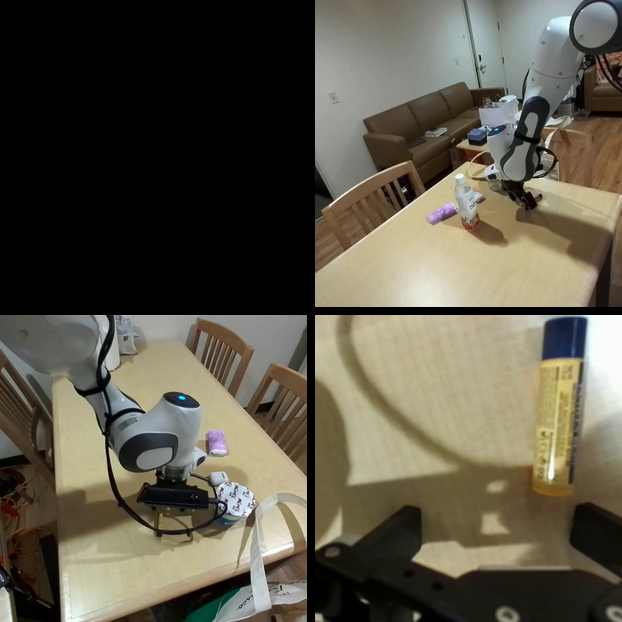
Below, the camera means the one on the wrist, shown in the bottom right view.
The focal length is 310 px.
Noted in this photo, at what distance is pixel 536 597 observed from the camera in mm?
87

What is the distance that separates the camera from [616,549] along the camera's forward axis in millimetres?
134

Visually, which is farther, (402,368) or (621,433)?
(621,433)

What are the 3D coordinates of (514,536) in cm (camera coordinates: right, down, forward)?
(2.1, 3.1, 14.7)

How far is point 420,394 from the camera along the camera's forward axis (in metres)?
0.128

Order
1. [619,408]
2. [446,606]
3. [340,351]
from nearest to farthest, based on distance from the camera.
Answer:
1. [446,606]
2. [340,351]
3. [619,408]

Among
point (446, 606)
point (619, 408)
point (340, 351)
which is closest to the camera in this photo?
point (446, 606)

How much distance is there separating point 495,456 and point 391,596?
7.2cm

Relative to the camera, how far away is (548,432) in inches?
4.99

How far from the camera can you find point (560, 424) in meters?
0.125

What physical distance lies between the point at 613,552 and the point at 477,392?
86 millimetres

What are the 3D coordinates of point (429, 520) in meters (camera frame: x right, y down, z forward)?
(-0.018, 0.024, 0.139)

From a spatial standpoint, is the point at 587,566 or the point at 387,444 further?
the point at 587,566

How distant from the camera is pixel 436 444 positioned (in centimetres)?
13.3

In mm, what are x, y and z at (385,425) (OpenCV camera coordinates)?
(-35, -18, 128)

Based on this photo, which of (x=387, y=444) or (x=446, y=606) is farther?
(x=387, y=444)

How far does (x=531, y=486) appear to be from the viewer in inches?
5.65

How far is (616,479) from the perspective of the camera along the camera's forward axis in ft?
0.490

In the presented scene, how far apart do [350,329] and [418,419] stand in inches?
1.73

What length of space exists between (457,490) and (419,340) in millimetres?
64

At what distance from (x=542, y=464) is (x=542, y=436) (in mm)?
11

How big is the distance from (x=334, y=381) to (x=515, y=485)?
8.8 cm

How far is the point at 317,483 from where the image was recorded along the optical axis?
0.128 meters
